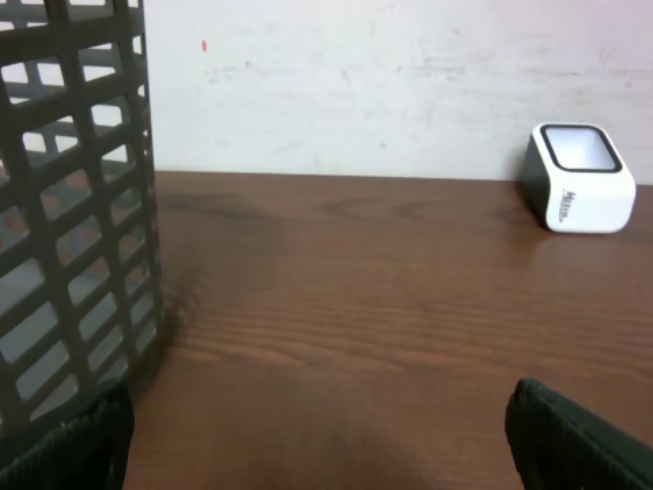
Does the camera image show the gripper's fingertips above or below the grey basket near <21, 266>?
The gripper's fingertips appear below the grey basket near <21, 266> in the camera image.

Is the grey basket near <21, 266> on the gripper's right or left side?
Left, I think.

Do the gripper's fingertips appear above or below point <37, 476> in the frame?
In the frame, the gripper's fingertips are above point <37, 476>.

